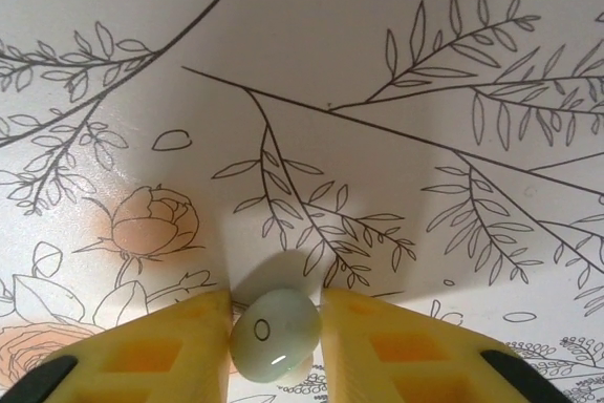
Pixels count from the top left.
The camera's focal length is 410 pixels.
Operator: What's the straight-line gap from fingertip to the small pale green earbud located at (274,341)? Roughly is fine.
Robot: 0.01 m
